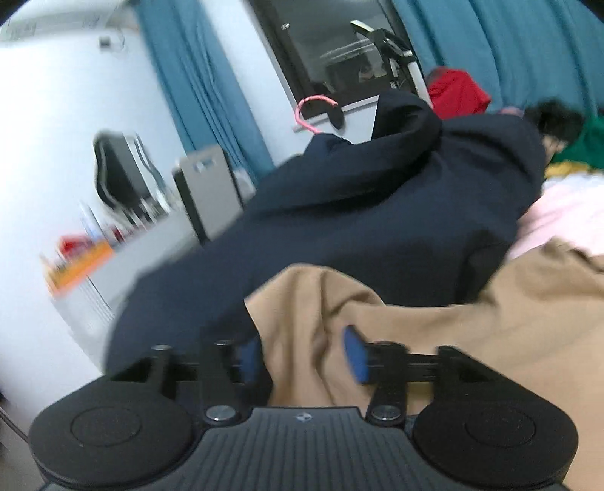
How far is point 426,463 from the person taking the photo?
4.5 cm

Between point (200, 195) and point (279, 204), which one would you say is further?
point (200, 195)

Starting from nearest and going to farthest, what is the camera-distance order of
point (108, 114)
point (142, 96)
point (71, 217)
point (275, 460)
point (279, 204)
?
point (275, 460) → point (279, 204) → point (71, 217) → point (108, 114) → point (142, 96)

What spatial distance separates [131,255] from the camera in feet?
2.97

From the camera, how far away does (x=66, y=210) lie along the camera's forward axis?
932mm

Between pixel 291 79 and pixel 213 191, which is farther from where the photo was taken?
pixel 291 79

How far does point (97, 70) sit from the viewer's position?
1039 mm

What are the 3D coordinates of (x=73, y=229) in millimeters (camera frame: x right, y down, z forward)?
(-1037, -136, 961)

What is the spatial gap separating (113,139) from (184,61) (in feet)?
2.17

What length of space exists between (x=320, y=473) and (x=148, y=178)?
1.69 meters

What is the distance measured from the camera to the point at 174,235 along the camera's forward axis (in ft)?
3.65

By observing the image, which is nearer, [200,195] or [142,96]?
[200,195]

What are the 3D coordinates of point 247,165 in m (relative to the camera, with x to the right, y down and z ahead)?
(-0.340, -0.576, 1.644)

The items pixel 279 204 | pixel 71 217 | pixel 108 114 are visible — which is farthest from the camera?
pixel 108 114

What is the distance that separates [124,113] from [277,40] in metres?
1.01

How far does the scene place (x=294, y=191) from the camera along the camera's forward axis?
208 mm

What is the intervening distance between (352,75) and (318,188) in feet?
5.10

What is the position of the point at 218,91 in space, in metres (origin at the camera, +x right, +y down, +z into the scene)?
(-0.510, -1.014, 1.432)

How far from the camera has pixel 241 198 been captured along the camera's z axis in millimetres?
1373

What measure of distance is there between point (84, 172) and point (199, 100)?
2.681ft

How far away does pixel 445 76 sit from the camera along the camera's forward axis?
0.80m

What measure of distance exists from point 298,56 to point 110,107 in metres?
1.14

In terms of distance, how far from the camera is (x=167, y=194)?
144.8 cm
